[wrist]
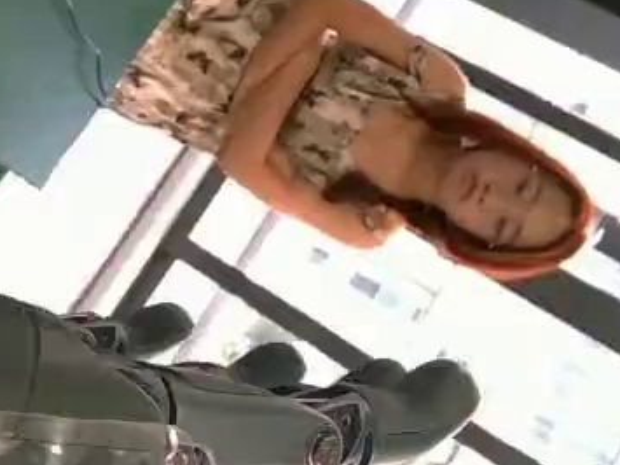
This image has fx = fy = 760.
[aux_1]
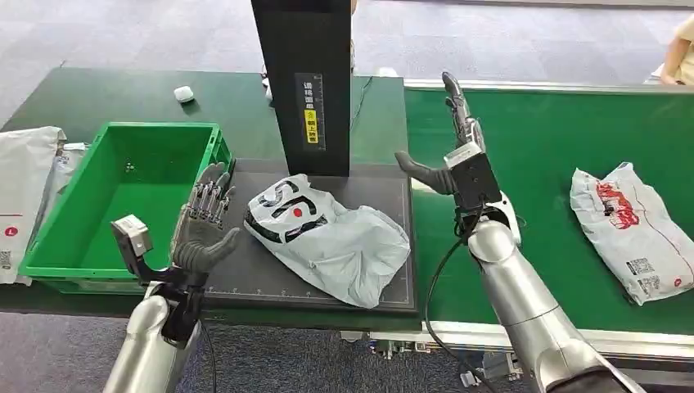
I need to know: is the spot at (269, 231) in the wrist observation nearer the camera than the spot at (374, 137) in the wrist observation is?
nope
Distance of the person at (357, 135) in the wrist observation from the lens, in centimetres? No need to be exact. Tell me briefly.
Estimated at 114 centimeters.
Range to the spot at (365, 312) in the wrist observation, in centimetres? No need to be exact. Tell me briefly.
Somewhere near 294 centimeters.
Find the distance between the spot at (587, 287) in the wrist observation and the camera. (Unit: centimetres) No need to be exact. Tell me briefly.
I'd estimate 270 centimeters.
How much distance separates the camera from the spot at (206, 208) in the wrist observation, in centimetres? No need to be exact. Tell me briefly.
301 centimeters, roughly.
